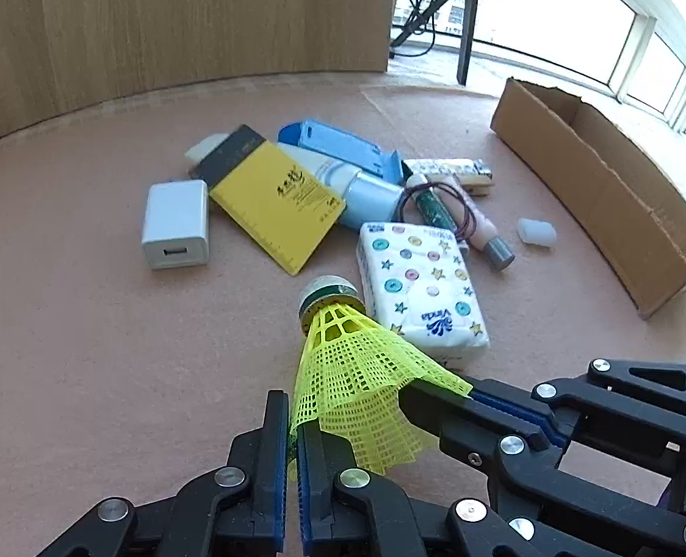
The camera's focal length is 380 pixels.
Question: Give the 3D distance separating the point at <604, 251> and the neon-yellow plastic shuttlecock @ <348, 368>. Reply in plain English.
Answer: Going straight from the point at <604, 251> to the neon-yellow plastic shuttlecock @ <348, 368> covers 27.1 cm.

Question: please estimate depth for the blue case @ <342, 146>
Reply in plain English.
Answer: The distance between the camera and the blue case @ <342, 146> comes out to 25.2 cm.

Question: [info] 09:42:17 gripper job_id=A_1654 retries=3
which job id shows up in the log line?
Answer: the job id in the log line is A_1654.

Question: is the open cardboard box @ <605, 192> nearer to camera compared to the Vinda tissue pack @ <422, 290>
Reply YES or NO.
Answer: NO

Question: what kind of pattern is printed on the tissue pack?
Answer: colourful circles and stars

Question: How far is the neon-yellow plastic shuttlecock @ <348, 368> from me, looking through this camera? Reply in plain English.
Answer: The z-distance from the camera to the neon-yellow plastic shuttlecock @ <348, 368> is 11.9 cm.

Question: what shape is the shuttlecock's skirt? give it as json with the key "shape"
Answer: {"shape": "cone"}

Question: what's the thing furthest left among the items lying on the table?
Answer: a white usb charger

